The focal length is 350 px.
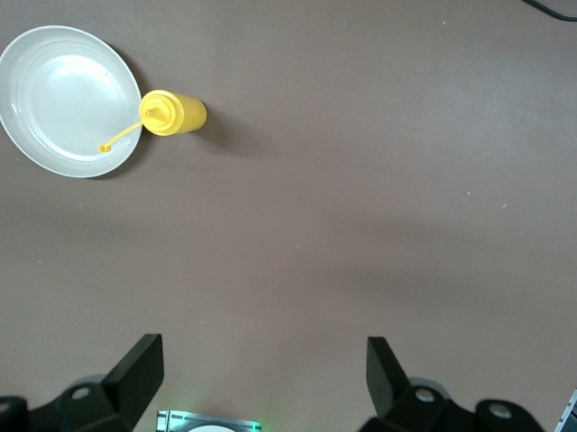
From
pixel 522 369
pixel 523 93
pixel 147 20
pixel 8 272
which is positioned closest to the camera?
pixel 147 20

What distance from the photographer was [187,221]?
1.805ft

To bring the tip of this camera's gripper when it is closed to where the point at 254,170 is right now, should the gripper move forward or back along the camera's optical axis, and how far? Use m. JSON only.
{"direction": "forward", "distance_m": 0.365}

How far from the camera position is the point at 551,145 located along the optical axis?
1.734 ft

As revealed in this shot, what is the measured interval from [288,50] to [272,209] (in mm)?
230

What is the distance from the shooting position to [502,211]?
1.825ft

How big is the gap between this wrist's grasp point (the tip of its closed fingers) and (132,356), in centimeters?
6.0

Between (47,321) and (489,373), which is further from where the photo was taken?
(489,373)

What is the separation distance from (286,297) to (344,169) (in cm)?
23.4

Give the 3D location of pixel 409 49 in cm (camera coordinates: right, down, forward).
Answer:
(16.7, -23.7, 48.7)

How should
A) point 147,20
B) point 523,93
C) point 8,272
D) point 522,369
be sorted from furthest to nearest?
1. point 522,369
2. point 8,272
3. point 523,93
4. point 147,20

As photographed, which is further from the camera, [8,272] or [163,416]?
[163,416]

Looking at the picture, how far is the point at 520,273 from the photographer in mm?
587

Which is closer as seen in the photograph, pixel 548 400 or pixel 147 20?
pixel 147 20

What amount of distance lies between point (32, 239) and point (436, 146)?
650mm

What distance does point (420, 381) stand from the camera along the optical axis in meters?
0.641

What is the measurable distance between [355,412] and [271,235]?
39.2 centimetres

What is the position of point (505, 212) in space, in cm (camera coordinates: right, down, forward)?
(34.5, -0.8, 55.7)

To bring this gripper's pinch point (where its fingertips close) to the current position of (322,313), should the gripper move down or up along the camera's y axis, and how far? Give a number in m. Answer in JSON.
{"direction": "down", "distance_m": 0.106}

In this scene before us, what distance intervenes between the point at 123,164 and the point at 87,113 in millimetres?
84

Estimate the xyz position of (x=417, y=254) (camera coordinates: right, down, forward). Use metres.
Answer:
(0.209, 0.060, 0.573)

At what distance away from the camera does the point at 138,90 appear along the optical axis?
467 mm

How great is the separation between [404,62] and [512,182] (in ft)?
0.835

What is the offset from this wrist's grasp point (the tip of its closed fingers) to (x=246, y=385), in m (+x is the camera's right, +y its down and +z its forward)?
(-0.070, 0.250, 0.475)

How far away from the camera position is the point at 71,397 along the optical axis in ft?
0.335

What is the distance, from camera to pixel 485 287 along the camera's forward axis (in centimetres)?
59.3

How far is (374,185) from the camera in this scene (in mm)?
540
